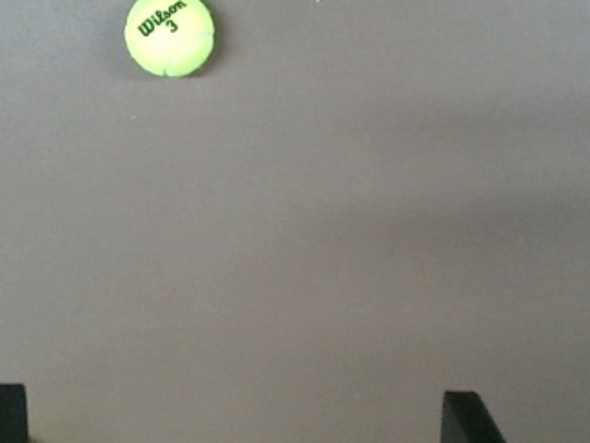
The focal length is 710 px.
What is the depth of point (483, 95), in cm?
60.0
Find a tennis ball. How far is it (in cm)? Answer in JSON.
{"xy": [171, 24], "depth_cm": 52.4}
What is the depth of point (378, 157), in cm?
60.7
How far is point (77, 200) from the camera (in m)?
0.608
